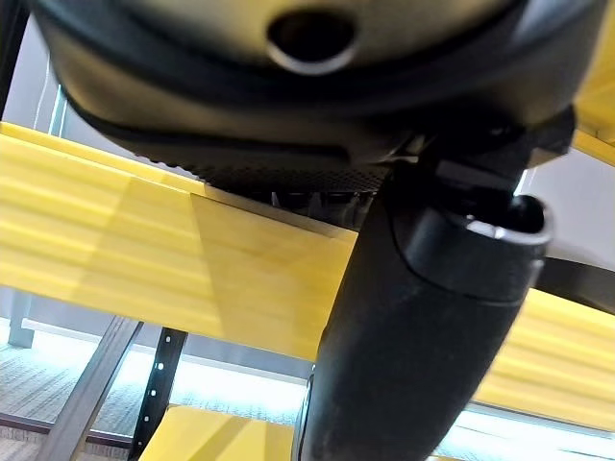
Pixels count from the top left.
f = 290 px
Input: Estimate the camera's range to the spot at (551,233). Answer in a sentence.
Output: That's 62 mm.
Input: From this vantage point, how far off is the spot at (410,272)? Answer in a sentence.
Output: The spot at (410,272) sits about 67 mm away.
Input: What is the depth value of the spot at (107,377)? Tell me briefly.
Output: About 328 mm from the camera.
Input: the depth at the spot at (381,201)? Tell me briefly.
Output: Approximately 74 mm.
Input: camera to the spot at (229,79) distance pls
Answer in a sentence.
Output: The spot at (229,79) sits about 48 mm away.
